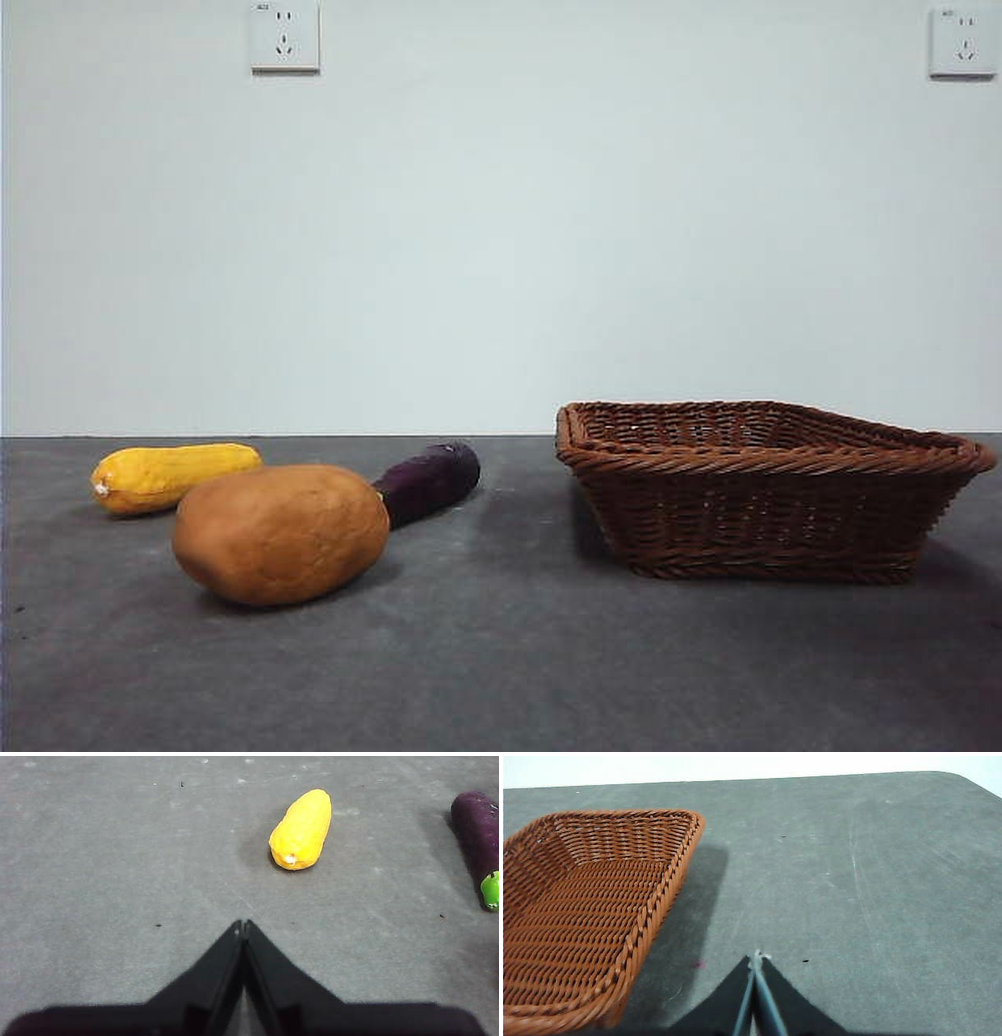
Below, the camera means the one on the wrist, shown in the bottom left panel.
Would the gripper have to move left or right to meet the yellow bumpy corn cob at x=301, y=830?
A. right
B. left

A

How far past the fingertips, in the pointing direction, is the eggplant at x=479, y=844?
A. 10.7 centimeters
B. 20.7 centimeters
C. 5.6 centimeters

B

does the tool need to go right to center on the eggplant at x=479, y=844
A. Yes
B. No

A

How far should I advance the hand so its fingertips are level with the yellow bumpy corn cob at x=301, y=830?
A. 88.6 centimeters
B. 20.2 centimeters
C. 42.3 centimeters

B

